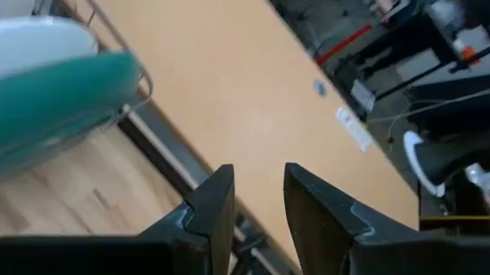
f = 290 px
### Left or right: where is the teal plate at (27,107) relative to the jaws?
left

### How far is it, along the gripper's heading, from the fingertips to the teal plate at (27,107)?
80 mm

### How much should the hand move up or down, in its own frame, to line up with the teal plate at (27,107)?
7 mm up

